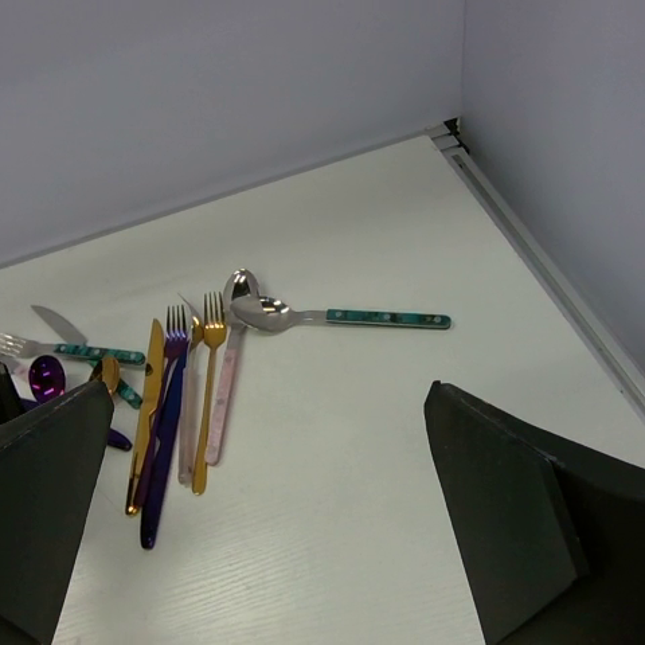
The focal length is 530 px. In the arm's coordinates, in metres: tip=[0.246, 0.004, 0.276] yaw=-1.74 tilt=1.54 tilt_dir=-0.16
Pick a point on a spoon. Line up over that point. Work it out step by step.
Spoon: at (266, 315)
Spot straight below the gripper: (363, 603)
Gap right in the image ~ -0.066 m
Gap up in the image ~ 0.258 m
Image right, in the arm's axes = (cos(yaw), sin(yaw)) = (cos(-1.74), sin(-1.74)) = (-0.168, -0.986)
Image up, in the arm's axes = (-sin(yaw), cos(yaw)) = (0.986, -0.168)
Move = gap right * image right + gap up * image up = -0.066 * (-0.168, -0.986) + 0.258 * (0.986, -0.168) = (0.265, 0.022) m
Goal = tip + move = (0.246, 0.004) + (0.265, 0.022) = (0.511, 0.026) m
Distance to move = sqrt(0.265**2 + 0.022**2) = 0.266 m
Lined up before moving (within 0.02 m)? 0.266 >= 0.02, so no
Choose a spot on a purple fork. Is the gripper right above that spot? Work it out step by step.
Purple fork: at (178, 328)
Spot straight below the gripper: (363, 603)
Gap right in the image ~ -0.164 m
Gap up in the image ~ 0.266 m
Image right, in the arm's axes = (cos(yaw), sin(yaw)) = (cos(-1.74), sin(-1.74)) = (-0.168, -0.986)
Image up, in the arm's axes = (-sin(yaw), cos(yaw)) = (0.986, -0.168)
Move = gap right * image right + gap up * image up = -0.164 * (-0.168, -0.986) + 0.266 * (0.986, -0.168) = (0.290, 0.117) m
Goal = tip + move = (0.246, 0.004) + (0.290, 0.117) = (0.536, 0.121) m
Distance to move = sqrt(0.290**2 + 0.117**2) = 0.313 m
Lined up (within 0.02 m)? 0.313 >= 0.02, so no
